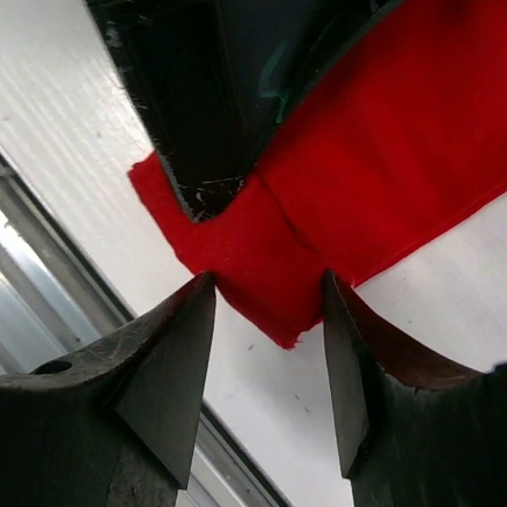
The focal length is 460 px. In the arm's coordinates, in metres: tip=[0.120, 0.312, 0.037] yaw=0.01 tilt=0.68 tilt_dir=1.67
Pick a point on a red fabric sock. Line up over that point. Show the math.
Red fabric sock: pixel (472, 85)
Where the gripper would land: (272, 268)
Gap right in the image ≈ 0.070 m
Gap up in the image ≈ 0.064 m
Image right, in the arm's axes = (cos(yaw), sin(yaw)) = (cos(0.01), sin(0.01)) = (1.000, 0.010)
Image up, in the arm's axes = (-sin(yaw), cos(yaw)) = (-0.010, 1.000)
Move = gap right × image right + gap up × image up = 0.070 × (1.000, 0.010) + 0.064 × (-0.010, 1.000) = (0.069, 0.065) m
Goal = tip + move = (0.120, 0.312) + (0.069, 0.065) = (0.189, 0.377) m
Length of the move = √(0.069² + 0.065²) = 0.095 m
Lined up before the move (within 0.02 m)? 0.095 ≥ 0.02, so no
